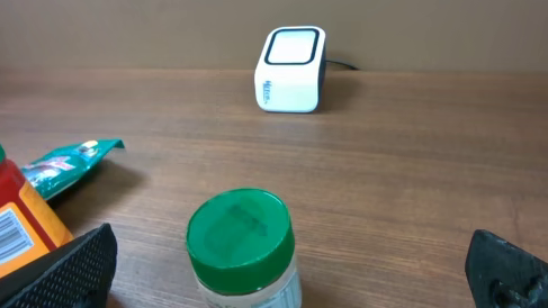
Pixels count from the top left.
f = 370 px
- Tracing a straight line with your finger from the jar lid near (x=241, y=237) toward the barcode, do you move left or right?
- left
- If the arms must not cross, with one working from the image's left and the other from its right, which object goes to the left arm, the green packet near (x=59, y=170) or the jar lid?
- the green packet
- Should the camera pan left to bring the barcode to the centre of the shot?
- yes
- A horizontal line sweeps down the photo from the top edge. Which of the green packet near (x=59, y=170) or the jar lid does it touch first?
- the green packet
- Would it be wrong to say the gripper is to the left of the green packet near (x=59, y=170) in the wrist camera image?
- yes
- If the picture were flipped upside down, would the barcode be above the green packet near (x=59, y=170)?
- yes
